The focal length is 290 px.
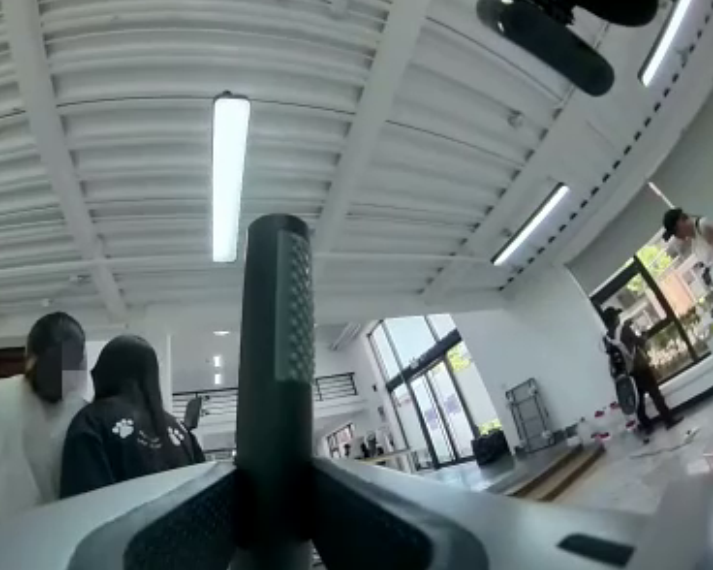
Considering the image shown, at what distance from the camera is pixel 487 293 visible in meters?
4.855

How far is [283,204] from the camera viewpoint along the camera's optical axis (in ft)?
7.191

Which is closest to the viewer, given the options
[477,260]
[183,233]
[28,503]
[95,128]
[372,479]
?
[372,479]

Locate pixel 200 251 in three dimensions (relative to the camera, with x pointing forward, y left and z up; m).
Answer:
(2.205, 1.274, 0.314)

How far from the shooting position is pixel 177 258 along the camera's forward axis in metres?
2.066

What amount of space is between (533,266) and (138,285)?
17.623 feet

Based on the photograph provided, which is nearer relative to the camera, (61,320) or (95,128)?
(61,320)

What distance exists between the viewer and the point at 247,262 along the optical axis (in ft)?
0.365

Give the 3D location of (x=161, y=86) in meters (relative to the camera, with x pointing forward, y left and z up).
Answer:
(1.215, 0.959, 1.133)

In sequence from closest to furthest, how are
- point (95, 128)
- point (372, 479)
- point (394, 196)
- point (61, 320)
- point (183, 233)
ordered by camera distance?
point (372, 479) < point (61, 320) < point (95, 128) < point (183, 233) < point (394, 196)

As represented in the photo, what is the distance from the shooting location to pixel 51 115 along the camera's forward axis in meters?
0.918

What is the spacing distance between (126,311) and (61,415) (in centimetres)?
236.0

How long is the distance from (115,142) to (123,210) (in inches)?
20.65

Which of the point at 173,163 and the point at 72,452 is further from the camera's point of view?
the point at 173,163

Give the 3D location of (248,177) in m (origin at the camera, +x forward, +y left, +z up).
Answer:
(1.899, 0.707, 0.767)

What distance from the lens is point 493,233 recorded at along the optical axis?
3.449 metres

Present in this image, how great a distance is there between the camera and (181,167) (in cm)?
161.9

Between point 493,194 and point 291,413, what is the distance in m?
3.356

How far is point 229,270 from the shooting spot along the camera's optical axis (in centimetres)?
252.8

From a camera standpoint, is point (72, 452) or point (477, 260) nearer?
point (72, 452)

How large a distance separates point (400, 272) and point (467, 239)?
86.8 cm

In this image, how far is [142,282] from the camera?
218.3 cm

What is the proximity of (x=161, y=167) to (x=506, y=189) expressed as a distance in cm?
309.5
